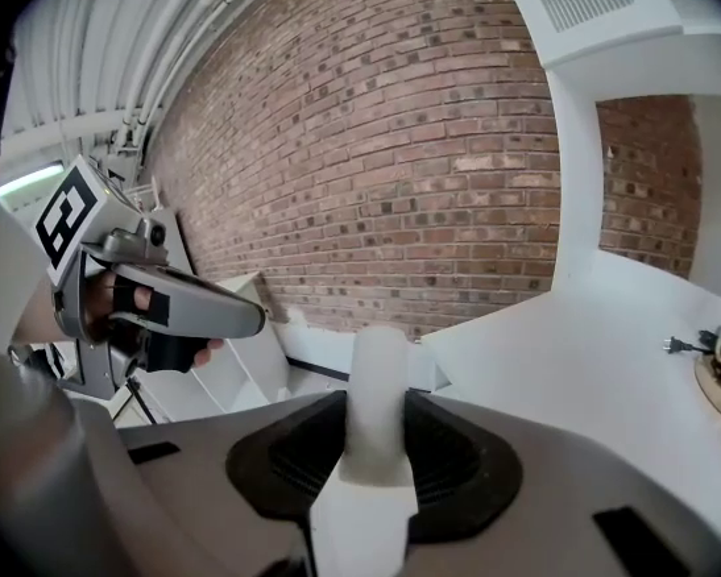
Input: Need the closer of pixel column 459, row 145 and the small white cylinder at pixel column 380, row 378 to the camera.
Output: small white cylinder at pixel column 380, row 378
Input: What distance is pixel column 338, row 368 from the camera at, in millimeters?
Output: 1249
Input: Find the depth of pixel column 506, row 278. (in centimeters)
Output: 61.6
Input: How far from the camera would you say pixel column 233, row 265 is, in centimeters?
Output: 141.7
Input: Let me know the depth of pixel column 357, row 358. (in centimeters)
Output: 10.8
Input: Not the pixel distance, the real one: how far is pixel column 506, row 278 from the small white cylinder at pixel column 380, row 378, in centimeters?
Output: 73.6
